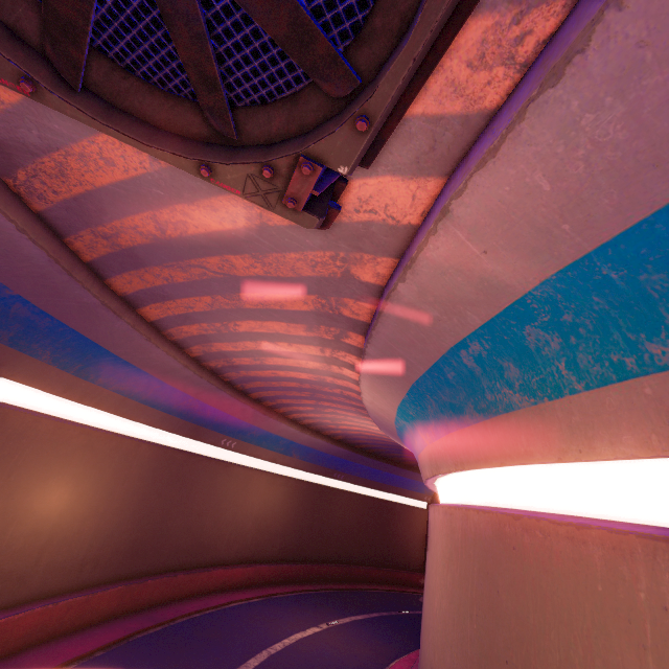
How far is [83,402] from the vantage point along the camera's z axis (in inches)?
526

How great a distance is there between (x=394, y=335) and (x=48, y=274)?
29.0ft

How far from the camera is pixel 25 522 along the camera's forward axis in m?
12.1

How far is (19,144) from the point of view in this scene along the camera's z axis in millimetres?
6012

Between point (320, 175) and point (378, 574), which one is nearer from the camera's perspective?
point (320, 175)

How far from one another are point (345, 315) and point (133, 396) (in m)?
11.9

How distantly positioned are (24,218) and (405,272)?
816 cm

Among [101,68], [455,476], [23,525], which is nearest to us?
[101,68]

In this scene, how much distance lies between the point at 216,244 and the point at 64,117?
3.29 meters

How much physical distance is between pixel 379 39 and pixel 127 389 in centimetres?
1597

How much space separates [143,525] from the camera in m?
17.6

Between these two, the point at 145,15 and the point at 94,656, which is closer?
the point at 145,15

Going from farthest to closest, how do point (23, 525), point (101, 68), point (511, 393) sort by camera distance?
1. point (23, 525)
2. point (511, 393)
3. point (101, 68)

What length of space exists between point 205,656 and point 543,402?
59.2ft

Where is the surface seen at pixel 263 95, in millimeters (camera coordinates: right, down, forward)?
(-874, -2959, 4145)

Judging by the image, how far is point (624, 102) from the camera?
2809 mm

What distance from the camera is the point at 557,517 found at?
209 inches

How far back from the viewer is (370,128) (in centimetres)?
355

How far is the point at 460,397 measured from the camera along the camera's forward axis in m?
7.42

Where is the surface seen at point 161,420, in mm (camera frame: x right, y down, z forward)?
(-9091, 4532, 17578)

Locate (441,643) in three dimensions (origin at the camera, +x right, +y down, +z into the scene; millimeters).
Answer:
(2653, 7647, 8281)

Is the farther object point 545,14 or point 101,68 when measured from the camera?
point 101,68

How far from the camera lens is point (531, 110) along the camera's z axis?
320 cm
